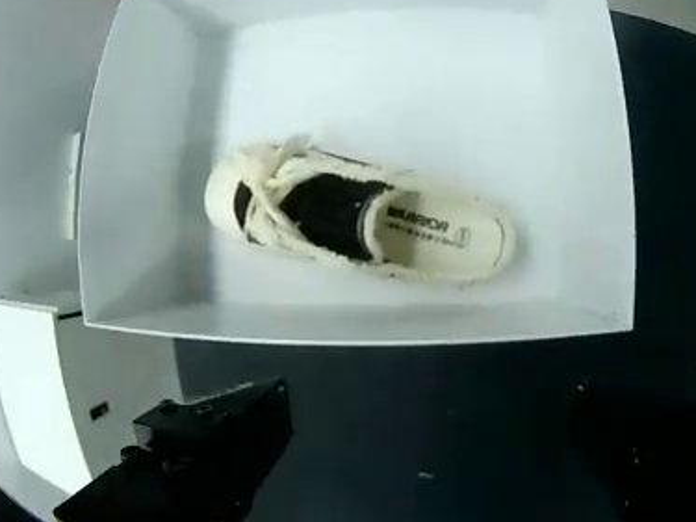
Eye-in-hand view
Figure out whether point 476,238 or point 617,236 is nearer the camera. Return JSON.
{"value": "point 617,236"}
Check whether the distance from the camera to point 283,422 exceeds 20 centimeters. Return JSON.
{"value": false}
I'd like to know the distance between the cream shoe at 364,218 and point 420,177. In centimetres, please. Return JSON.
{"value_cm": 8.8}
distance from camera to point 561,272 (centimetres)? Return JSON.
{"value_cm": 30.2}
